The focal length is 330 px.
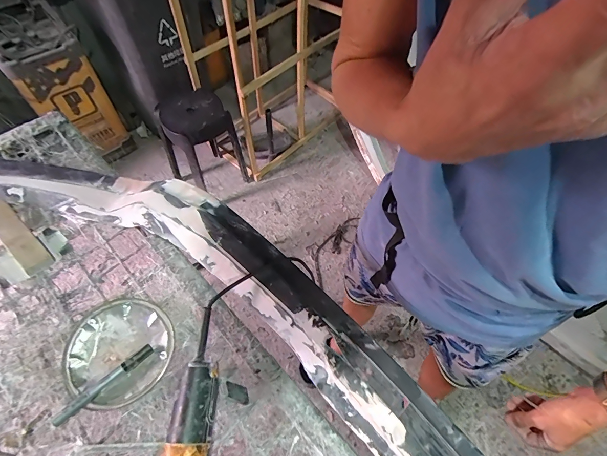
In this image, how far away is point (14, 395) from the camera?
0.465 meters

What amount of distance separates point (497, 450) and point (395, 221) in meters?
1.082

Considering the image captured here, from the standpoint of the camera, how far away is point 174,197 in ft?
1.908

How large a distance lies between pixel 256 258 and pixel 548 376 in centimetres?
127.6

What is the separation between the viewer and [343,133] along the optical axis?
6.244 ft

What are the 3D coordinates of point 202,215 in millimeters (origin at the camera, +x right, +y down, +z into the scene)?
(-172, -20, 561)

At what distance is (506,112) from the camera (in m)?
0.124

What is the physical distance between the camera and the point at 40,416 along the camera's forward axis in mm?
456

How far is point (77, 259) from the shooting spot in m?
0.573

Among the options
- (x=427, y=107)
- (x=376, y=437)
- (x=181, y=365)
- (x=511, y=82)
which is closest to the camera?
(x=511, y=82)

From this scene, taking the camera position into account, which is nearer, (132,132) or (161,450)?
(161,450)

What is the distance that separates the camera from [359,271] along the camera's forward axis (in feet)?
2.297

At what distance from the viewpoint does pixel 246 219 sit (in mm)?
1586

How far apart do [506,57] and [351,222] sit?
143.7 centimetres

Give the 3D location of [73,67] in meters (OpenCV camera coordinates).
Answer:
(-0.975, -0.678, 1.396)

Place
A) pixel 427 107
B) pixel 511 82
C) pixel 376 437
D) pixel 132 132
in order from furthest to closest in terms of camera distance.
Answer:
pixel 132 132 → pixel 376 437 → pixel 427 107 → pixel 511 82

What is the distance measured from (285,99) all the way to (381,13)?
1892 millimetres

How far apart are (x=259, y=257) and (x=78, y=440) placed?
343mm

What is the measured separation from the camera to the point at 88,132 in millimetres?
1583

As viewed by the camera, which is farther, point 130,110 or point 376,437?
point 130,110

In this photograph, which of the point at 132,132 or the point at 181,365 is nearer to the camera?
the point at 181,365

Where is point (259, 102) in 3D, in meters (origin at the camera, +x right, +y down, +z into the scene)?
(-0.253, -0.723, 1.904)

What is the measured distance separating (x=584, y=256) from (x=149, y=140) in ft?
6.481
